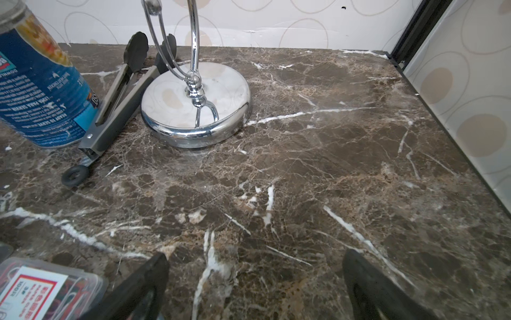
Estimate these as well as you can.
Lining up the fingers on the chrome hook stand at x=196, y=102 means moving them 7.6 cm to the left and 4.7 cm up.
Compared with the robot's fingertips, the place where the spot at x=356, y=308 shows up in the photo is lower.
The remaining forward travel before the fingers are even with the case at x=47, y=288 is 0.6 cm.
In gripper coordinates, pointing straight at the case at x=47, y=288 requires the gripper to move down.
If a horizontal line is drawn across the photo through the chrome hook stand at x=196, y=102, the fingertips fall below it.
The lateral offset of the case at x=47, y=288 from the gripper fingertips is 13.8 cm to the left.
